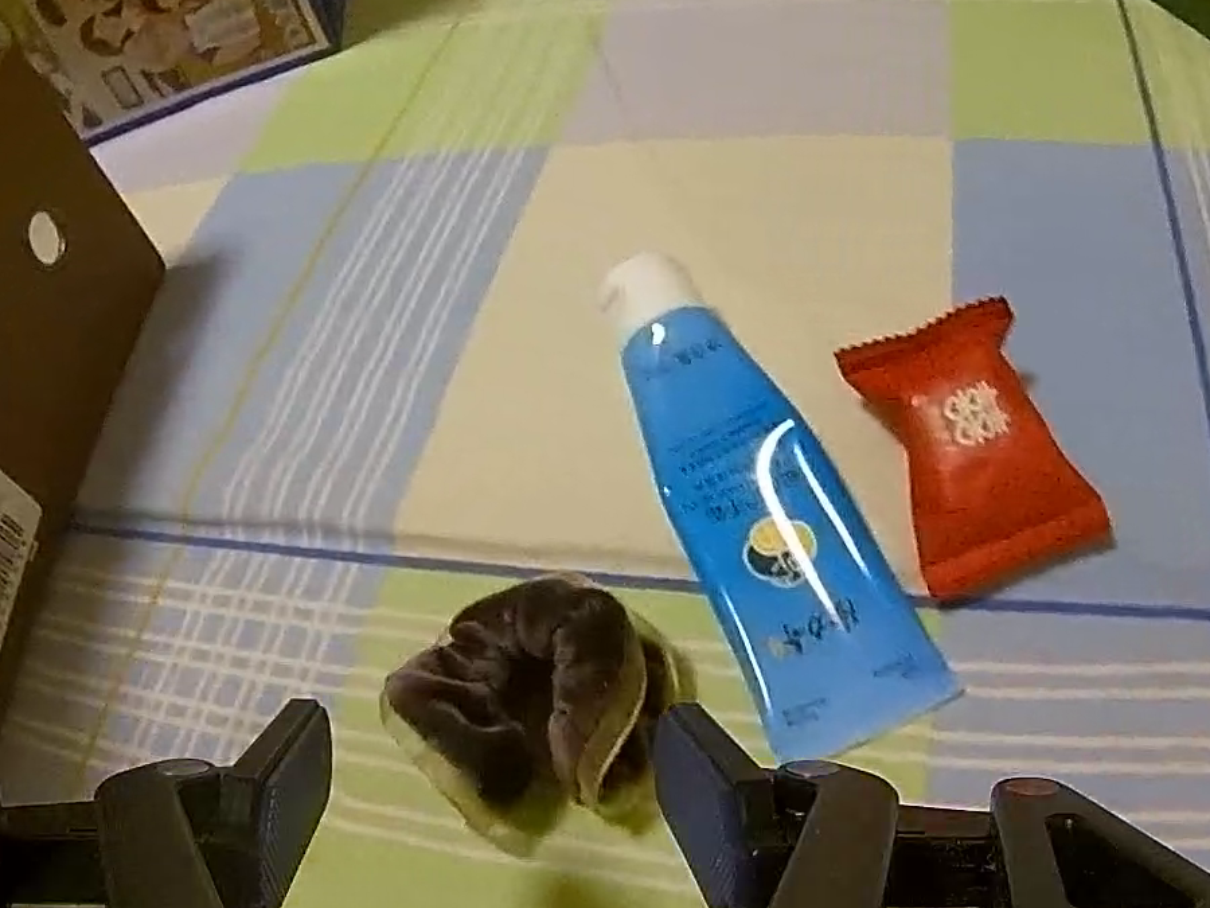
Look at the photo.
**Question:** Would the blue tube go between two walls 7.6 cm apart? True or false?
**Answer:** True.

**Question:** From where this photo was taken, how far away is the blue tube?
**Answer:** The camera is 22.4 cm from the blue tube.

**Question:** Estimate, in the real 3D scene, the distance from the blue tube at (834, 654) to the red packet at (999, 495).
**Answer:** My estimate is 5.5 cm.

